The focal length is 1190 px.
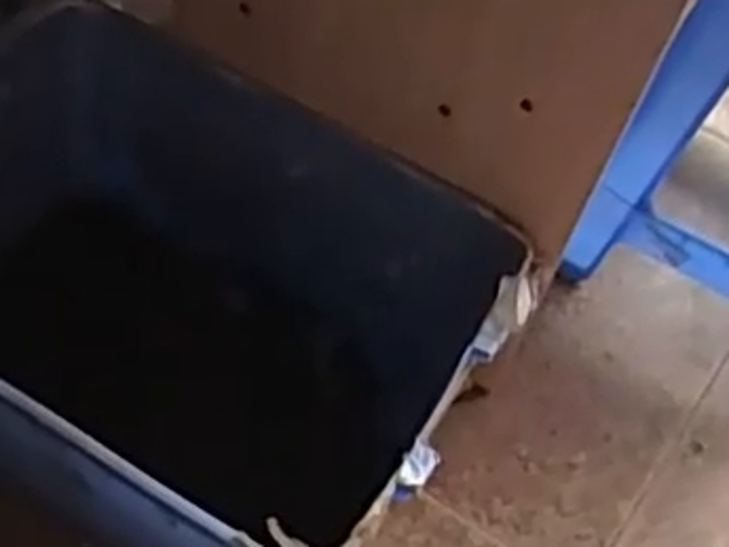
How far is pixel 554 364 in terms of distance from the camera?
50.42 inches

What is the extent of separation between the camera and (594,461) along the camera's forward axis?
47.69 inches

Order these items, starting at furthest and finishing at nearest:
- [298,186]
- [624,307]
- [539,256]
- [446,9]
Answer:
[624,307] > [298,186] > [539,256] > [446,9]

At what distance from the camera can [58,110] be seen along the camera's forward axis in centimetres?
113.8

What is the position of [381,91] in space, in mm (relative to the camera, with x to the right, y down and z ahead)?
(13, -154, 1011)

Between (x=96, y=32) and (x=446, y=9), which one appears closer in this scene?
(x=446, y=9)

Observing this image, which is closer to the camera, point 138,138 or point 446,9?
point 446,9

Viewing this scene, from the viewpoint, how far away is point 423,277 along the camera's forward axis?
3.693ft

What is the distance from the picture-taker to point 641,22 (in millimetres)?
812

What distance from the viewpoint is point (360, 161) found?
3.534ft

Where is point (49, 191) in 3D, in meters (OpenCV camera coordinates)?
(-0.325, -0.085, 1.199)

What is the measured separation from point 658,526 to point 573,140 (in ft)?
1.514

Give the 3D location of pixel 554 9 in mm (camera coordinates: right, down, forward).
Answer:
(131, -185, 851)

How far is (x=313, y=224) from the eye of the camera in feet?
3.796

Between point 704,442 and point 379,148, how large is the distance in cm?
47.5

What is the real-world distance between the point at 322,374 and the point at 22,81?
1.380 ft

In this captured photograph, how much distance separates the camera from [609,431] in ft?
4.017

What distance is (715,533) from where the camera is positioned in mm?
1189

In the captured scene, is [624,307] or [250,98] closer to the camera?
[250,98]

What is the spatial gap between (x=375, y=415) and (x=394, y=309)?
4.50 inches

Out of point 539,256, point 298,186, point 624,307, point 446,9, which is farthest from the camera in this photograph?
point 624,307

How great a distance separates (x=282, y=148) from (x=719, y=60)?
0.396m

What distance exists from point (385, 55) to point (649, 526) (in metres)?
0.542
